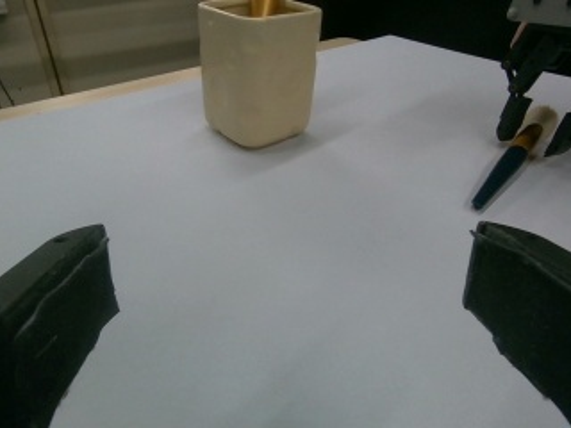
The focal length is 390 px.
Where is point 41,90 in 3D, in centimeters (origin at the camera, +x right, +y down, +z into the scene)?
(-84.6, -43.2, 126.7)

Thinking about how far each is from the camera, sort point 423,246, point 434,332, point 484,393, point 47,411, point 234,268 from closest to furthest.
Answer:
1. point 47,411
2. point 484,393
3. point 434,332
4. point 234,268
5. point 423,246

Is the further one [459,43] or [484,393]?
[459,43]

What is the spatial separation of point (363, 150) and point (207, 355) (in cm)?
23.8

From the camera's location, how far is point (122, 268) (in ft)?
0.73

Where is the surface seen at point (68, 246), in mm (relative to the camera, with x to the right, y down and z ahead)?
(-45, 7, 76)

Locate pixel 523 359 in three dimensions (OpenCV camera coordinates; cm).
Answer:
(4.8, 2.9, 8.2)

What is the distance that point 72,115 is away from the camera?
38.0cm

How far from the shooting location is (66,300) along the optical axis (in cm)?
7.0

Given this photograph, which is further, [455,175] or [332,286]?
[455,175]

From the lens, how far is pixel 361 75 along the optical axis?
1.716 feet

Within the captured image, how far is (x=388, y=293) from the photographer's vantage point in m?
0.22

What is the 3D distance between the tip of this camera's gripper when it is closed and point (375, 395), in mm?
103

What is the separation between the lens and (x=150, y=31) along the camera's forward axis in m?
1.46

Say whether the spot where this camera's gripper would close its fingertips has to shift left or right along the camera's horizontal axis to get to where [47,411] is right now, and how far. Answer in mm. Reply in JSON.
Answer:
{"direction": "left", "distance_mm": 41}

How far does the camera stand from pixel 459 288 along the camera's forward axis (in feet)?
0.76

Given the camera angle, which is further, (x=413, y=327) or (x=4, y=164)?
(x=4, y=164)

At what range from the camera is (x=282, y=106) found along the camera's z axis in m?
0.33

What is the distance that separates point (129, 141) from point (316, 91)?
9.16 inches

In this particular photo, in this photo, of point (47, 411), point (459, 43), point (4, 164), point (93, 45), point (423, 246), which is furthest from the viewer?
point (93, 45)

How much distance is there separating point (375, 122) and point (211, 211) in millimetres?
220

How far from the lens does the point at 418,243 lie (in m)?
0.26

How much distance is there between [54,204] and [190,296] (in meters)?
0.14

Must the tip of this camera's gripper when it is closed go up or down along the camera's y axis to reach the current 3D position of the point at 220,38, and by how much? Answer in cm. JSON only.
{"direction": "up", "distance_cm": 14.4}

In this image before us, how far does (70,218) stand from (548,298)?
26.4 centimetres

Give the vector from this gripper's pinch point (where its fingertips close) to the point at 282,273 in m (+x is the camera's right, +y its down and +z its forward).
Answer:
(-0.001, 0.028, 0.114)
